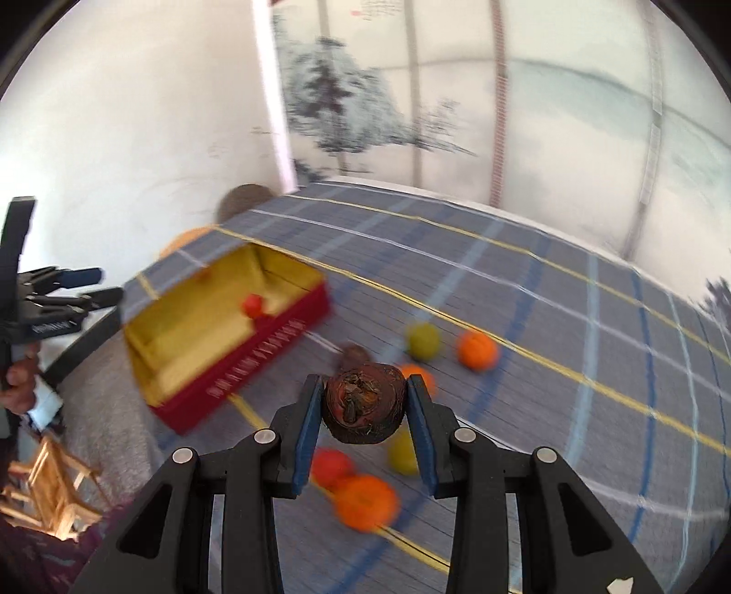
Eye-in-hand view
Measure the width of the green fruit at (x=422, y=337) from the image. 0.031 m
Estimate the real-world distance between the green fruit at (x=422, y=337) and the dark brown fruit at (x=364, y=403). 0.163 m
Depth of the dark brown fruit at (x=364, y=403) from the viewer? 0.103 m
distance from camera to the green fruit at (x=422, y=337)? 0.256 m
